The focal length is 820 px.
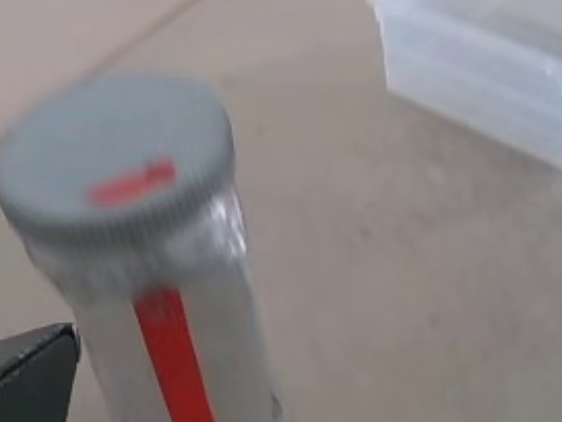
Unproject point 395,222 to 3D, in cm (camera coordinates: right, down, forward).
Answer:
(3.9, 0.5, 28.3)

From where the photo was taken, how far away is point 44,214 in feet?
0.496

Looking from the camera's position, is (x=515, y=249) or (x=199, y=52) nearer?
(x=515, y=249)

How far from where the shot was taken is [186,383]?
0.183 metres

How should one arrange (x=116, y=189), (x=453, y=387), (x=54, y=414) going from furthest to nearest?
1. (x=453, y=387)
2. (x=116, y=189)
3. (x=54, y=414)

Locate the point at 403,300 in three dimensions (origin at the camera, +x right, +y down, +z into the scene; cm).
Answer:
(3.9, 2.9, 25.7)

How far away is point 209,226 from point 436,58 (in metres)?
0.172

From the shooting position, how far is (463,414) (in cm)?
22.4

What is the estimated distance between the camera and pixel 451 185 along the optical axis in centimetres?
29.3

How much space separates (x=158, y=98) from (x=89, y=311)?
0.152 ft

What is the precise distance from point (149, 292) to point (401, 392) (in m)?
0.098

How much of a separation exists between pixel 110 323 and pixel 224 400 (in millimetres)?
38

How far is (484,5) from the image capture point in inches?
14.62

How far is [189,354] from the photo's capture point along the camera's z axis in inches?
7.05

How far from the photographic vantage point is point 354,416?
0.227 m

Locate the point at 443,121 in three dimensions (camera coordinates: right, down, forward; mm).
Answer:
(62, -34, 319)

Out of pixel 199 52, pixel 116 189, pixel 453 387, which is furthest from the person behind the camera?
pixel 199 52

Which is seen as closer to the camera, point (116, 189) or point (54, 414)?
point (54, 414)

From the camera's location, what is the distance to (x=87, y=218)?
0.150 m

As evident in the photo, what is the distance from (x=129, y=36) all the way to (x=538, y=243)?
0.708 ft

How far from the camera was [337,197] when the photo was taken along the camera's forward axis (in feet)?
0.967

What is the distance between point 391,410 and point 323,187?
9.8 centimetres
